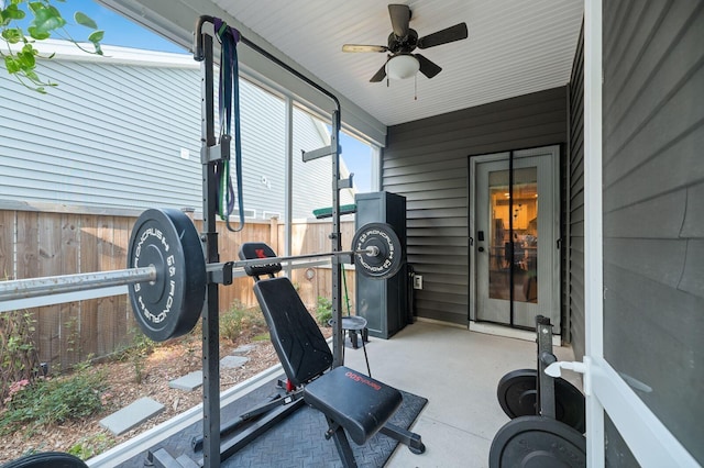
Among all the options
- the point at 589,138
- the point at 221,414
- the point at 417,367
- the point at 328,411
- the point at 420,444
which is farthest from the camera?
the point at 417,367

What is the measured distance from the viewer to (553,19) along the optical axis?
92.7 inches

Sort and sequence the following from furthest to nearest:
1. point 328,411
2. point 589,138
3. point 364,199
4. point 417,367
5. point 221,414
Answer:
point 364,199, point 417,367, point 221,414, point 328,411, point 589,138

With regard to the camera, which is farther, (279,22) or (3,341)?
(279,22)

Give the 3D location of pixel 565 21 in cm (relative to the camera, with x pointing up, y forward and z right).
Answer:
(178, 238, 179)

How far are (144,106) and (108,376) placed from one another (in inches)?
74.6

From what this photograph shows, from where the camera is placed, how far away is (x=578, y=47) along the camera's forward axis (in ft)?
8.75

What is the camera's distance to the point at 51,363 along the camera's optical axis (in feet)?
5.33

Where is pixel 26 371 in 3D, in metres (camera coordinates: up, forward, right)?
(-0.74, 1.53, -1.74)

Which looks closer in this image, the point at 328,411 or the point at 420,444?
the point at 328,411

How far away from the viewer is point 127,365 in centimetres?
195

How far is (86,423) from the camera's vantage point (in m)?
1.65

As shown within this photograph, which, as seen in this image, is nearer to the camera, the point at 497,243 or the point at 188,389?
the point at 188,389

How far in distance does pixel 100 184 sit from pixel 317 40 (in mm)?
2105

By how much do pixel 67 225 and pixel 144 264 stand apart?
46.7 inches

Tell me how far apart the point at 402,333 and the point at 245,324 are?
1950 millimetres

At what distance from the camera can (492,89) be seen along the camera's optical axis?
11.2 ft

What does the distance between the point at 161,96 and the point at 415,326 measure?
3.79 metres

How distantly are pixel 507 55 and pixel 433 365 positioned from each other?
314 cm

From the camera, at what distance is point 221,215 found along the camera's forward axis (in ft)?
4.50

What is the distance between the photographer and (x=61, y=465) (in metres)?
0.85

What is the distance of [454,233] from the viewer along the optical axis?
393 cm

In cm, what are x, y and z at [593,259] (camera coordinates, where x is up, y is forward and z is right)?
(-9, 101, 86)
